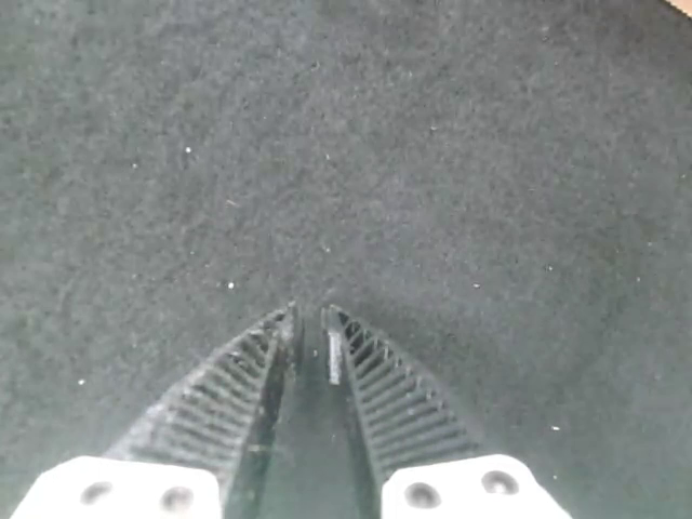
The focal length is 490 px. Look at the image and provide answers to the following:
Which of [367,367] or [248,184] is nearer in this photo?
[367,367]

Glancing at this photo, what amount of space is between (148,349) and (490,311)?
0.097 metres

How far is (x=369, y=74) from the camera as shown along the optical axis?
146 mm

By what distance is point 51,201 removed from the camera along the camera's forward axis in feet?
0.433

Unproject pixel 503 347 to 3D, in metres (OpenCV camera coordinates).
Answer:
(0.048, 0.028, 0.145)

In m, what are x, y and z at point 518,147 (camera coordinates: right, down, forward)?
(0.054, -0.033, 0.150)

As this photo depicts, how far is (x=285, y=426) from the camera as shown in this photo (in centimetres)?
13.0

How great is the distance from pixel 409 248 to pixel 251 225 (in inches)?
1.81

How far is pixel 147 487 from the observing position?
0.073m

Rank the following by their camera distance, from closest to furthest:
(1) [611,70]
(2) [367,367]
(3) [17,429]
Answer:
(2) [367,367] < (3) [17,429] < (1) [611,70]

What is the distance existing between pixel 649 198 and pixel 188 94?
143mm

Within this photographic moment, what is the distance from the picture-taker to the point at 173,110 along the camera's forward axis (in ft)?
0.451

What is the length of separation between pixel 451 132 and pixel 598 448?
0.104 meters

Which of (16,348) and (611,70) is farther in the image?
(611,70)

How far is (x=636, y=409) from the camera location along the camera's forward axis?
0.149 m

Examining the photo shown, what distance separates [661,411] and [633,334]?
25 millimetres

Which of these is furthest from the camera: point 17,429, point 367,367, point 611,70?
point 611,70

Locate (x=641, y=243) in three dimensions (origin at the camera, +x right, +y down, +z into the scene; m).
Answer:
(0.094, -0.003, 0.153)

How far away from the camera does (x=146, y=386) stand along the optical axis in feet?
0.432

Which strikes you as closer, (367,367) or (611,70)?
(367,367)

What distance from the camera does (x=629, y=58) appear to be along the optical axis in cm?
15.7

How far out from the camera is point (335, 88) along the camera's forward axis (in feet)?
0.473

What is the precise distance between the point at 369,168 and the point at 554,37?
2.88 inches
